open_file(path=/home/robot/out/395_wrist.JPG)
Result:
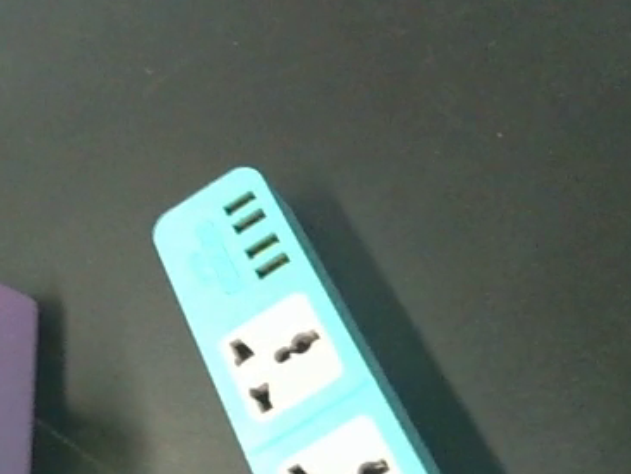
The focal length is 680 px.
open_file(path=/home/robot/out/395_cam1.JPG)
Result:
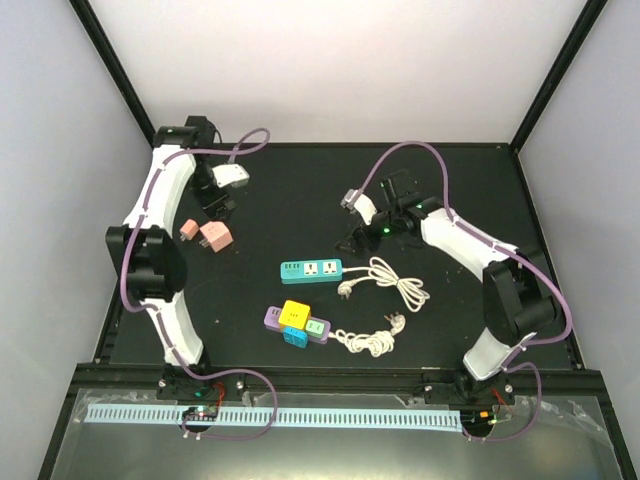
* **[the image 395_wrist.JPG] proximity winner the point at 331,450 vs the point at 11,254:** The point at 331,450.
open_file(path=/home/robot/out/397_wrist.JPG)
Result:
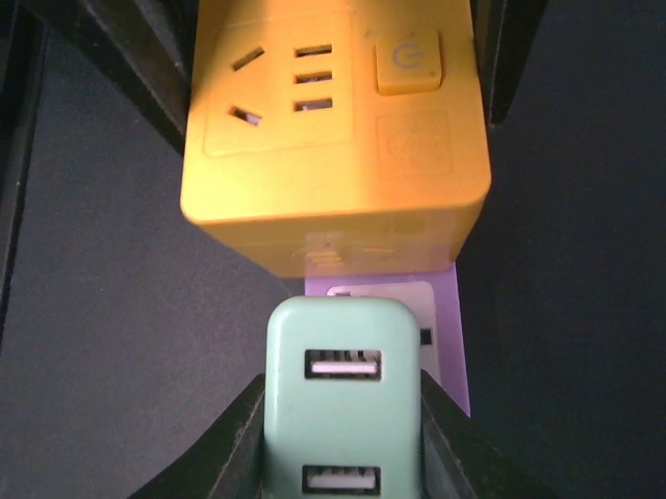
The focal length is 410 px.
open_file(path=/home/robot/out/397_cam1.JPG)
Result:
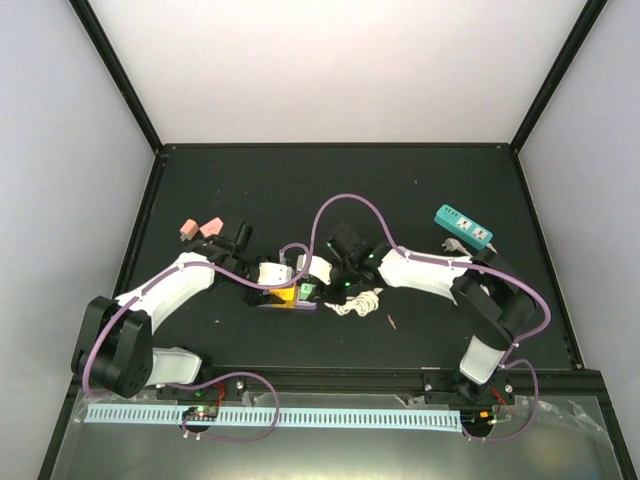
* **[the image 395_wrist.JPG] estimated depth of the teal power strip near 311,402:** 8.4 inches.
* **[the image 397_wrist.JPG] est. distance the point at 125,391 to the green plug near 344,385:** 5.3 inches.
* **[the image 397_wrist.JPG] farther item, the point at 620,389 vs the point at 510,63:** The point at 620,389.
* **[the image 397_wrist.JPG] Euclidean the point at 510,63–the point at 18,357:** 8.4 inches.
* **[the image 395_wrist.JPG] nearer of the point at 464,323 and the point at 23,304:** The point at 464,323.
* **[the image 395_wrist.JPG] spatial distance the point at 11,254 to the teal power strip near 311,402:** 7.4 inches.
